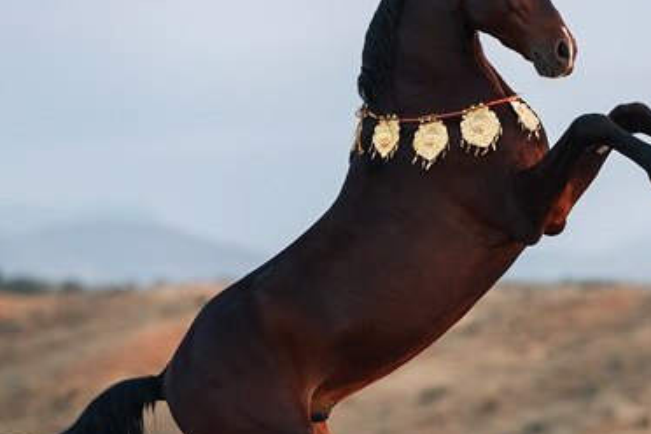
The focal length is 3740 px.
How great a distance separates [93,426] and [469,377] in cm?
3879

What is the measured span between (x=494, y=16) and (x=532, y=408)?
1395 inches

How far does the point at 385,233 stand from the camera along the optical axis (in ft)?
53.2

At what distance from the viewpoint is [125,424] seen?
57.4ft

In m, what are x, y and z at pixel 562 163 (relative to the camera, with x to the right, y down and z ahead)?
(0.99, -0.22, 15.65)

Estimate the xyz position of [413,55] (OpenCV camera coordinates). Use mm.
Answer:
(395, -723, 16696)

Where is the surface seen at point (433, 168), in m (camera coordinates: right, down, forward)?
(0.47, -0.21, 16.25)

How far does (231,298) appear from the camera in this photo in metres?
16.7

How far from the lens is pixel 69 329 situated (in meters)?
67.2

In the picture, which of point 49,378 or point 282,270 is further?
point 49,378

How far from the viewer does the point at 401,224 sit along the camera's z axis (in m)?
16.2

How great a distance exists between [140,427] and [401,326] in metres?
2.12

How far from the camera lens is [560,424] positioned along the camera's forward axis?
1895 inches

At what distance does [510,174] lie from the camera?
1615cm

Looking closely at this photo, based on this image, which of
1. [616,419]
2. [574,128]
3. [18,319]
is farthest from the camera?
[18,319]

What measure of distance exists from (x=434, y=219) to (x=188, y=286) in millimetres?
57691

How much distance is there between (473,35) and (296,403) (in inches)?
73.6

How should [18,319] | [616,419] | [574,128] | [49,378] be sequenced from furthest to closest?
[18,319], [49,378], [616,419], [574,128]

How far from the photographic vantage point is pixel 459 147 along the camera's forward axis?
16278 mm

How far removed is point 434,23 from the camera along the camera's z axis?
16.6 metres

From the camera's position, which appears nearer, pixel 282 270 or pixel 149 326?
pixel 282 270

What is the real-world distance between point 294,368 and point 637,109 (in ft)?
6.15

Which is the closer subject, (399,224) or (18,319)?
(399,224)
